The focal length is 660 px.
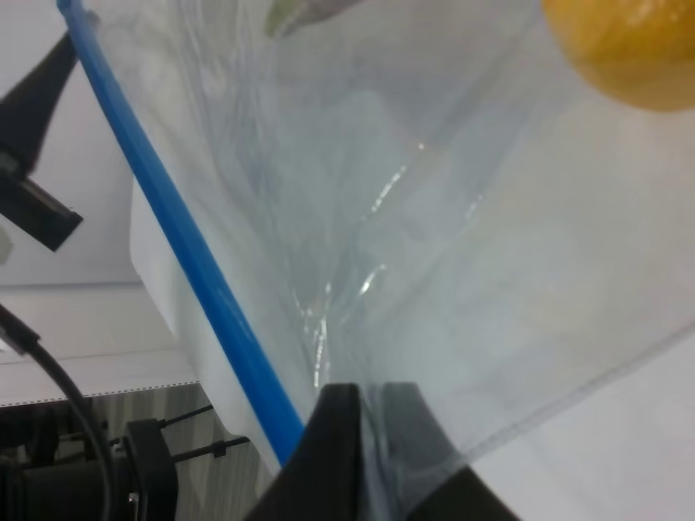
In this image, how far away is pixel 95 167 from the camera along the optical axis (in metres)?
0.774

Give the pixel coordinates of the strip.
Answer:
(175, 233)

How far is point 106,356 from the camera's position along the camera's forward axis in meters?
1.403

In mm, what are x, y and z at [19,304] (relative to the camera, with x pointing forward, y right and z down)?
(1248, -618, 80)

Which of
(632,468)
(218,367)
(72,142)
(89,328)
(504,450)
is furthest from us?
(89,328)

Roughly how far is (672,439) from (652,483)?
13.5cm

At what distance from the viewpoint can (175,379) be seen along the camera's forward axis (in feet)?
4.985

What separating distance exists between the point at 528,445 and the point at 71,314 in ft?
3.974

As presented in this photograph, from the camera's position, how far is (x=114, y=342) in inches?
54.50

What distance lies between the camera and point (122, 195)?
2.666 feet

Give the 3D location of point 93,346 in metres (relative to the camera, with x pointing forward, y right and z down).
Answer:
(1.374, -0.527, 0.176)

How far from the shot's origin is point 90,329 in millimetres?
1341

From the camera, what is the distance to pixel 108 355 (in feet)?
4.595

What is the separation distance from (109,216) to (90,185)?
0.177 ft

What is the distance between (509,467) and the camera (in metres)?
0.265

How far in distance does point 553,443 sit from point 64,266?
2.582 ft

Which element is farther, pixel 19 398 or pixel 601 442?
pixel 19 398

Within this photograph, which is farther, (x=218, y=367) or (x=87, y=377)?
(x=87, y=377)
